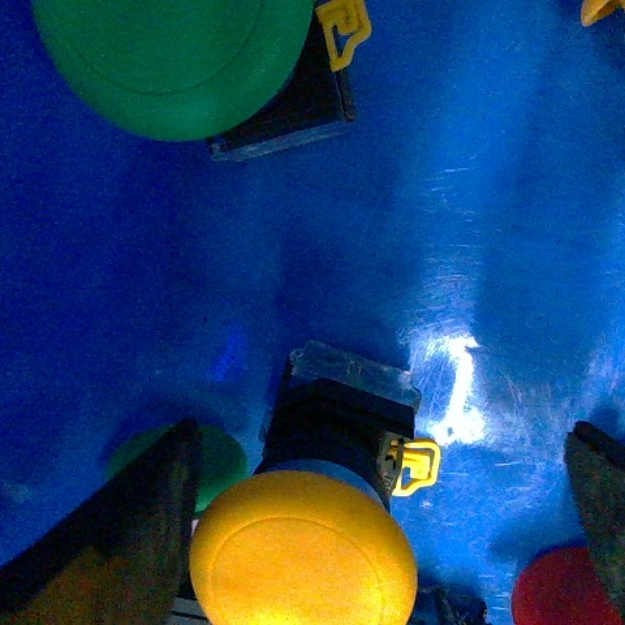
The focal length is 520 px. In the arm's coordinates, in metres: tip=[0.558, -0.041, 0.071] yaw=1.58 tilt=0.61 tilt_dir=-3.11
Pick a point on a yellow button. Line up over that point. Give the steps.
Yellow button: pixel (304, 552)
Where the gripper would land: (370, 420)
Gap right in the image ~ -0.013 m
Gap up in the image ~ -0.016 m
Image right, in the arm's axes = (cos(yaw), sin(yaw)) = (cos(1.58), sin(1.58)) = (-0.009, 1.000)
Image up, in the arm's axes = (-sin(yaw), cos(yaw)) = (-1.000, -0.009)
Move = gap right * image right + gap up * image up = -0.013 * (-0.009, 1.000) + (-0.016) * (-1.000, -0.009) = (0.016, -0.013) m
Target = tip + move = (0.558, -0.041) + (0.016, -0.013) = (0.574, -0.054) m
Length of the move = sqrt(0.016**2 + (-0.013)**2) = 0.021 m
Already lined up (within 0.02 m)? 0.021 >= 0.02, so no
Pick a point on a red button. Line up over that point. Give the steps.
Red button: pixel (559, 593)
Where the gripper would land: (370, 420)
Gap right in the image ~ 0.056 m
Gap up in the image ~ -0.051 m
Image right, in the arm's axes = (cos(yaw), sin(yaw)) = (cos(1.58), sin(1.58)) = (-0.009, 1.000)
Image up, in the arm's axes = (-sin(yaw), cos(yaw)) = (-1.000, -0.009)
Move = gap right * image right + gap up * image up = 0.056 * (-0.009, 1.000) + (-0.051) * (-1.000, -0.009) = (0.050, 0.056) m
Target = tip + move = (0.558, -0.041) + (0.050, 0.056) = (0.608, 0.015) m
Length of the move = sqrt(0.050**2 + 0.056**2) = 0.075 m
Already lined up (within 0.02 m)? 0.075 >= 0.02, so no
